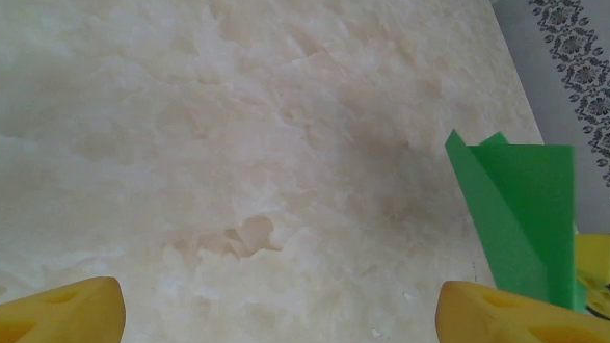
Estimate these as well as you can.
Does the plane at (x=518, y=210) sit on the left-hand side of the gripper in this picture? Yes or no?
No

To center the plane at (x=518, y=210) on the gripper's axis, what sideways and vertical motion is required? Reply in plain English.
Go 14 centimetres to the right and 6 centimetres down.

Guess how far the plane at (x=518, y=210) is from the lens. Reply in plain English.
Close to 24 centimetres.

